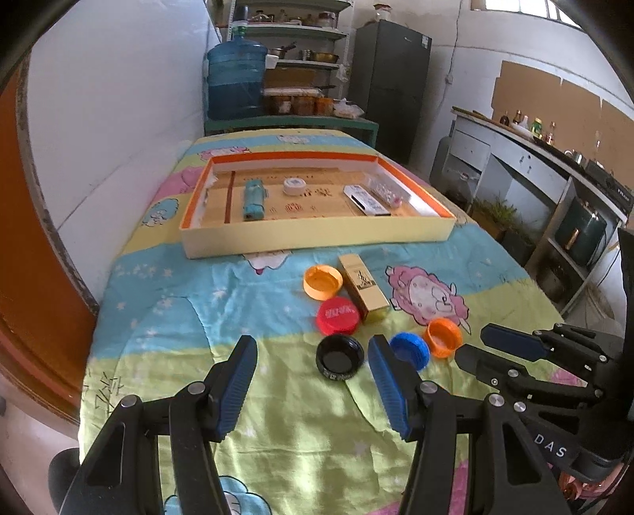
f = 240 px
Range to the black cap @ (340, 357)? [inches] 5.8 inches
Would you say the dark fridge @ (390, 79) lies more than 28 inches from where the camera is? yes
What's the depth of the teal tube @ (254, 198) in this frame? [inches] 10.4 inches
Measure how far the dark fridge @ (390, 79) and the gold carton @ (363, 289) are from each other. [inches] 87.7 inches
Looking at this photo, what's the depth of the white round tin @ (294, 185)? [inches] 11.6 inches
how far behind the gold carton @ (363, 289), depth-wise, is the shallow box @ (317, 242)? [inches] 2.0 inches
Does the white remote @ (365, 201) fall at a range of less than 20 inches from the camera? yes
